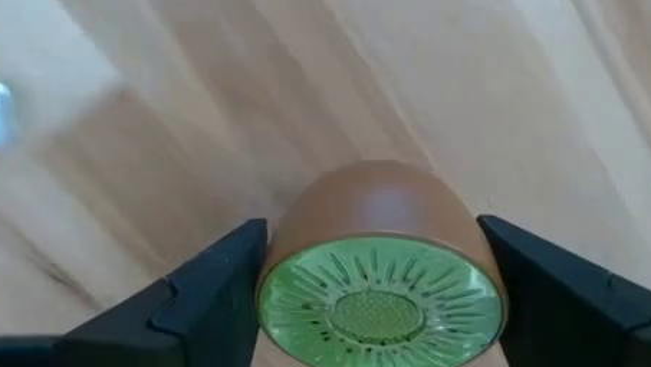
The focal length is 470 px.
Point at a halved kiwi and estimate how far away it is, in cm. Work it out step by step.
Position in the image: (380, 305)
Opposite edges: (259, 307), (503, 307)
Size in the image = 503 − 259 = 244 px
Actual size ≈ 4.5 cm
Distance from the camera = focal length × actual size / size in the image = 470 × 4.5 / 244 = 8.7 cm
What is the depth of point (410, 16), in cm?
11.4
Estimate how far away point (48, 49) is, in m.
0.113
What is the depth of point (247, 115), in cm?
12.0
